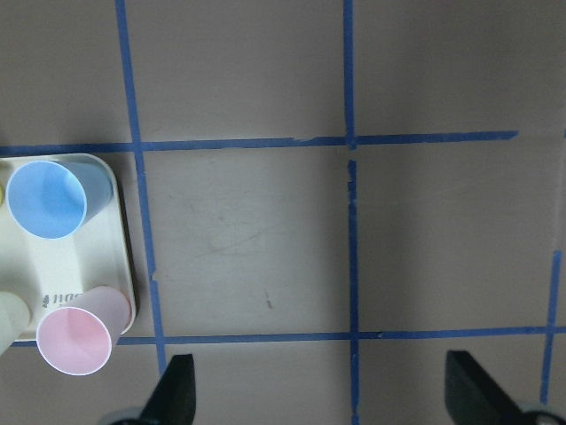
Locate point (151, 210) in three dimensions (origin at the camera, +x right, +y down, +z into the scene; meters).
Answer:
(-0.144, -0.002, 0.449)

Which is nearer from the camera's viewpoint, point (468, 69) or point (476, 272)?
point (468, 69)

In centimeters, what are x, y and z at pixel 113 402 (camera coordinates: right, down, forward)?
(-21.1, 23.7, 51.3)

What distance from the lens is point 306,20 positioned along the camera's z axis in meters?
0.405

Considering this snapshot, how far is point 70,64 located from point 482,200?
0.457 m

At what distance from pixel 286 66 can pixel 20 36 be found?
263 millimetres

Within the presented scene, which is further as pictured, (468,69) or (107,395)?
(107,395)

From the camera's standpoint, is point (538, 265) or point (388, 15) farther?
point (538, 265)

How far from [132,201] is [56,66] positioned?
15.2 centimetres

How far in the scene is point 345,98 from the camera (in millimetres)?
424

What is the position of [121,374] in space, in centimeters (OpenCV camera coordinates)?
(-19.8, 19.9, 50.3)

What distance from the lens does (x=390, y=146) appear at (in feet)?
1.437

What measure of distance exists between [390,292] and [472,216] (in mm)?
126

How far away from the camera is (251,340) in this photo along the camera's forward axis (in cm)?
49.4

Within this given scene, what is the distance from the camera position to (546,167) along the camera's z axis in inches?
17.61

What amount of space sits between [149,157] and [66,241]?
13.5cm

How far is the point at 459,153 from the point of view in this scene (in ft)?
1.448

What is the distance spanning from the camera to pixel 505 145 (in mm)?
440

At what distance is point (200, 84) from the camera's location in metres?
0.418

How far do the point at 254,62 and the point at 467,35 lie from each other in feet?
0.711

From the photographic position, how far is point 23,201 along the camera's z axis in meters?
0.389

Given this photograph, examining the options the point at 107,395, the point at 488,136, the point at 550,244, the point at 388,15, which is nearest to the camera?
the point at 388,15

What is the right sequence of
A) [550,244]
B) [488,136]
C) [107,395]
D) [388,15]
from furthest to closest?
[107,395] → [550,244] → [488,136] → [388,15]
